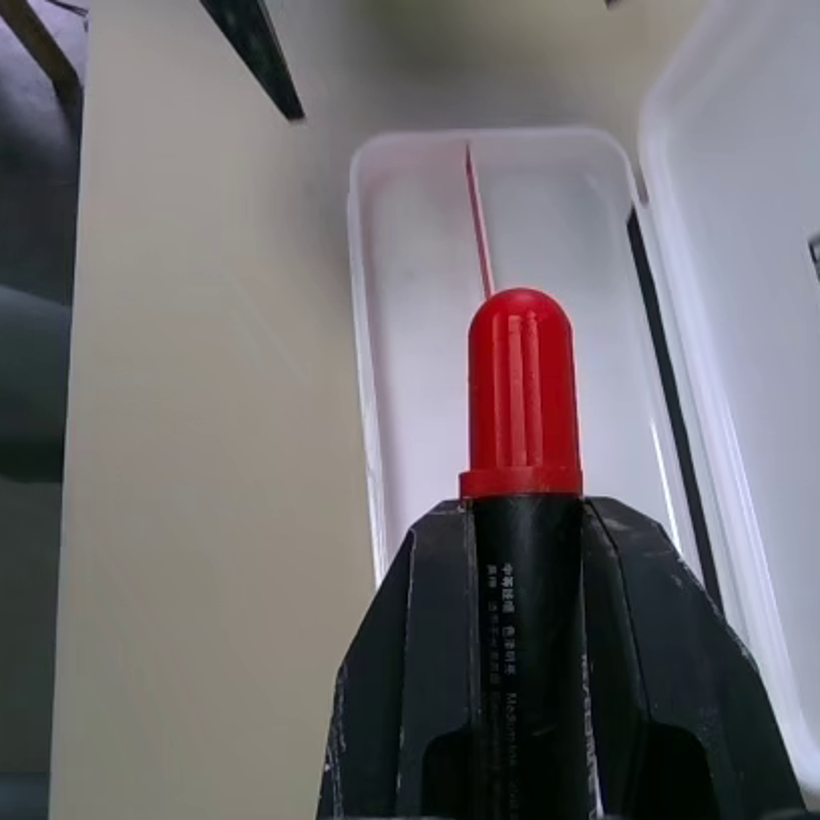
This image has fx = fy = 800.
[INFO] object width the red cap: 16 millimeters
